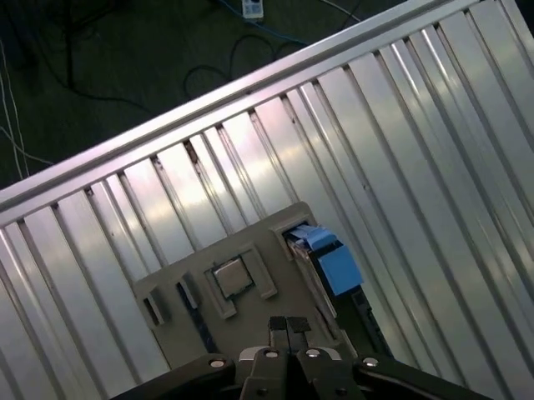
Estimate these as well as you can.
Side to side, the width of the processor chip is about 3.3 centimetres.
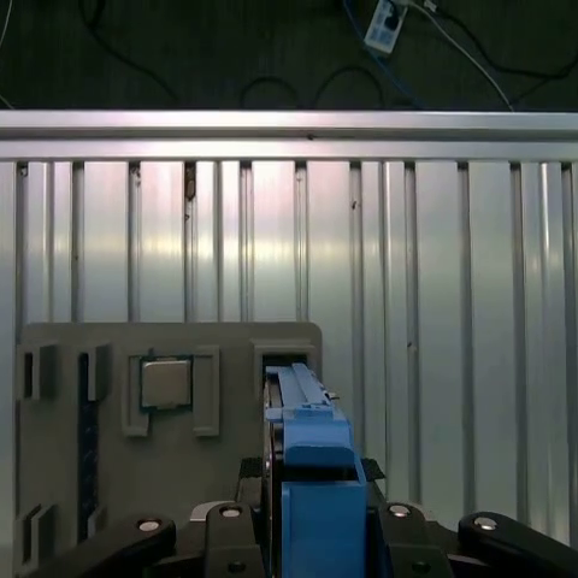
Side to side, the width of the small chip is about 3.3 centimetres.
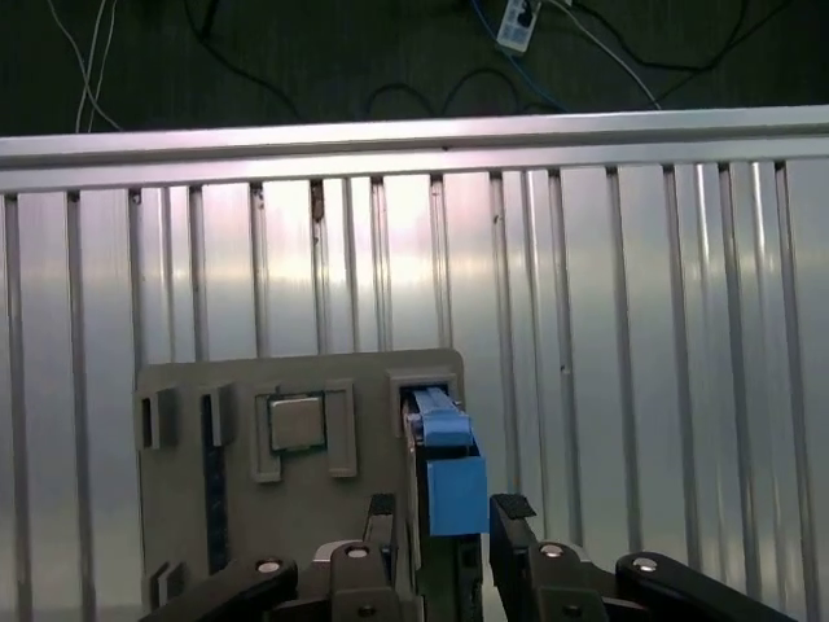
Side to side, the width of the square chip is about 3.2 centimetres.
